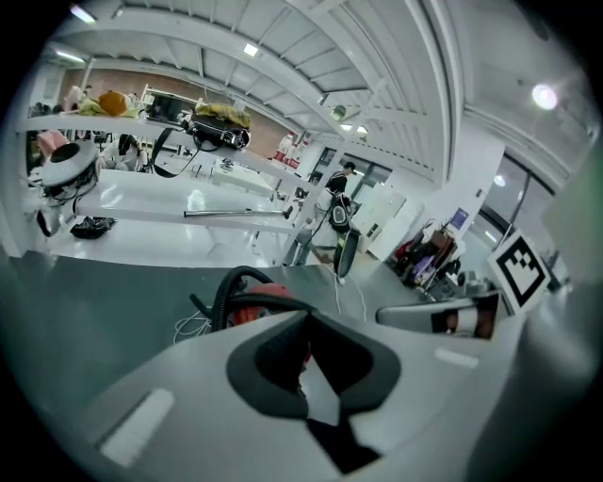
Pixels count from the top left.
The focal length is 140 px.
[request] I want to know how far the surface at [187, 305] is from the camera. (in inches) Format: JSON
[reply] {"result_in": 22.7}
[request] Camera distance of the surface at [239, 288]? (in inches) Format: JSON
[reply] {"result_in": 16.7}
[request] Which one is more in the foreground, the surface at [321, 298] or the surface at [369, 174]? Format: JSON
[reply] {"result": "surface at [321, 298]"}
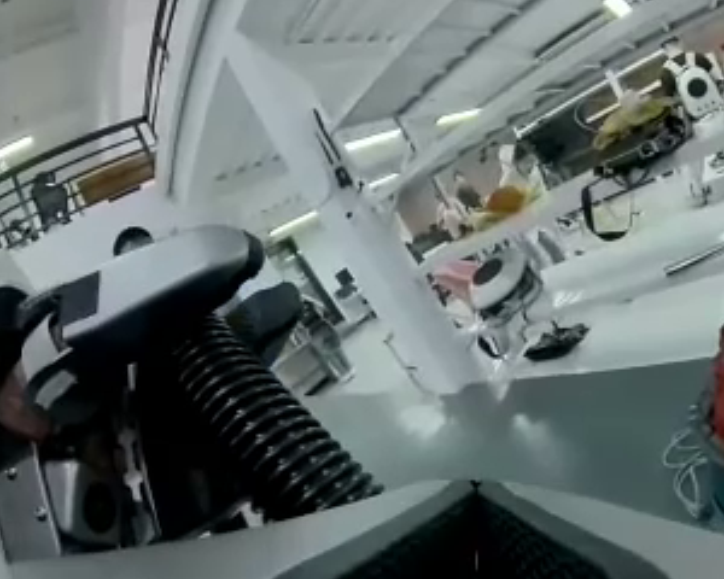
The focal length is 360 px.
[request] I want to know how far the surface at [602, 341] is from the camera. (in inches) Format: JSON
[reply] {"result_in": 64.6}
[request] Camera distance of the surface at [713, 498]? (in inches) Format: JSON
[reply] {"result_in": 19.2}
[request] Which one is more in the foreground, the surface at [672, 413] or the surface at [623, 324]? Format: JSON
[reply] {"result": "surface at [672, 413]"}
